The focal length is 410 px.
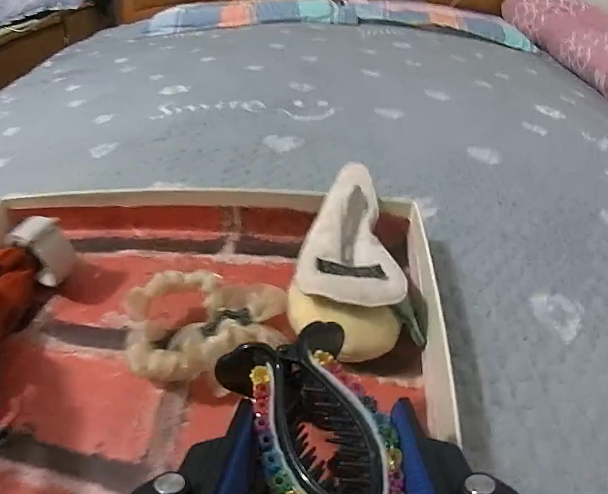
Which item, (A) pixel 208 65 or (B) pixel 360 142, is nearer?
(B) pixel 360 142

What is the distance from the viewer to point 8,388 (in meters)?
0.174

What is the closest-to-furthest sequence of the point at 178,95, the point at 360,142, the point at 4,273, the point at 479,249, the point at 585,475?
the point at 585,475
the point at 4,273
the point at 479,249
the point at 360,142
the point at 178,95

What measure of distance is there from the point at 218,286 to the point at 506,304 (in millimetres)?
167

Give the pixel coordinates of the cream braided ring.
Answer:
[176, 330]

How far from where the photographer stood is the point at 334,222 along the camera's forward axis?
227 mm

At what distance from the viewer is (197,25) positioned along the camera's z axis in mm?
1128

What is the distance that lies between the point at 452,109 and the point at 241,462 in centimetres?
52.6

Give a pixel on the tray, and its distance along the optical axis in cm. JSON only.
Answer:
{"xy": [437, 332], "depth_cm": 17.5}

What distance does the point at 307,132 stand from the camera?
0.421 meters

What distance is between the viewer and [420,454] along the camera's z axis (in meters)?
0.084

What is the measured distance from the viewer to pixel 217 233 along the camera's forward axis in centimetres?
27.4

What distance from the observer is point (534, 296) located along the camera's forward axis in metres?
0.226

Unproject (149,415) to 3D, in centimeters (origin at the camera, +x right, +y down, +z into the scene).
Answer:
(-7.4, 7.7, 16.9)

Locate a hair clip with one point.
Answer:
(321, 462)

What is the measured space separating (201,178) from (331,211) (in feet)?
0.506

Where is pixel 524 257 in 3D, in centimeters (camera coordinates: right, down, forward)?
(15.3, 0.4, 25.5)

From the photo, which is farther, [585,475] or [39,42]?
[39,42]

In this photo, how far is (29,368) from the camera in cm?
18.6

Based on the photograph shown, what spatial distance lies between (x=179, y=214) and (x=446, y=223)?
19.1 centimetres
